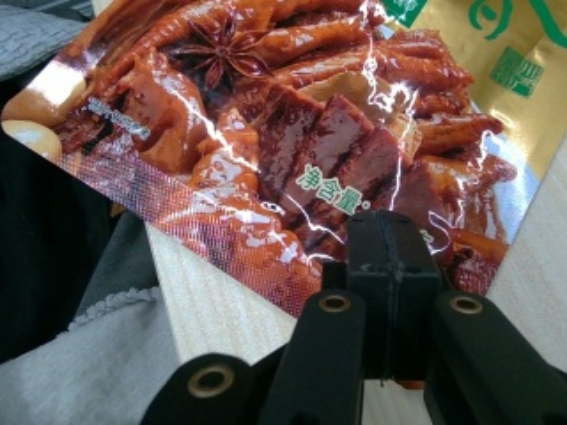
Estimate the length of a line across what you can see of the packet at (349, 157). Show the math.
Real size ≈ 16.0 cm
Edge pixels: (45, 157), (535, 157)
Apparent size = 535 - 45 = 490 px
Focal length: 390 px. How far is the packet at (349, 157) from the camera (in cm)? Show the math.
Distance = focal length * real size / apparent size = 390 * 16.0 / 490 = 12.7 cm
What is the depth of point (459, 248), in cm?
10.8
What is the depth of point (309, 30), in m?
0.125
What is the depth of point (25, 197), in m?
0.198
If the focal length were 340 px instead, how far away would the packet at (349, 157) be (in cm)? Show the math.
Distance = focal length * real size / apparent size = 340 * 16.0 / 490 = 11.1 cm
